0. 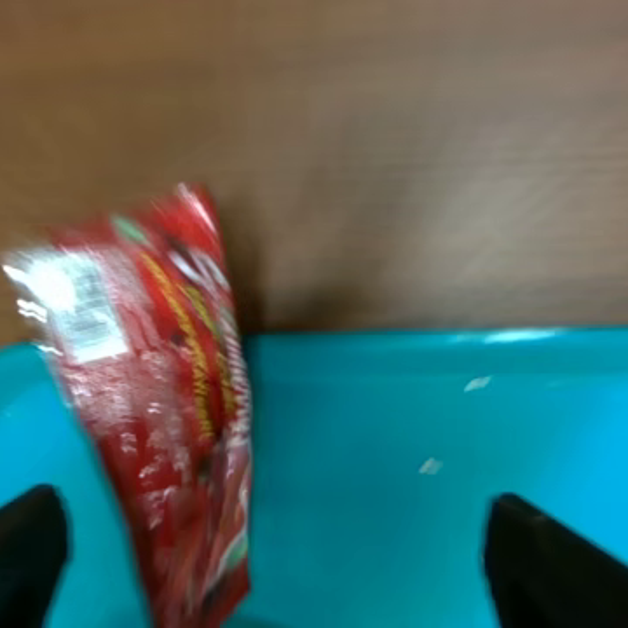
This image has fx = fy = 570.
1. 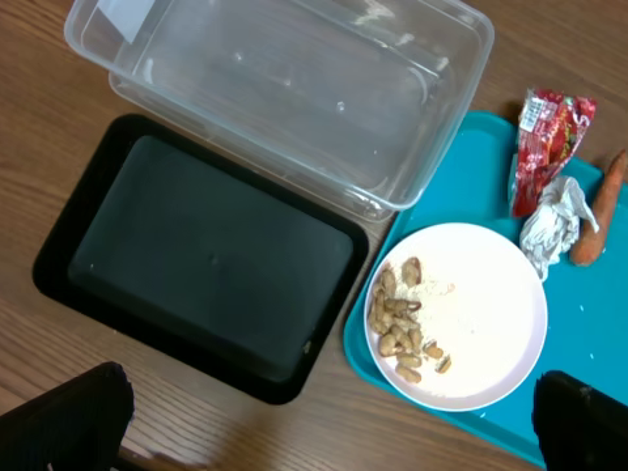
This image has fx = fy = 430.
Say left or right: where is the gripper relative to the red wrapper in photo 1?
left
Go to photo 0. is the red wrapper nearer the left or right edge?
left
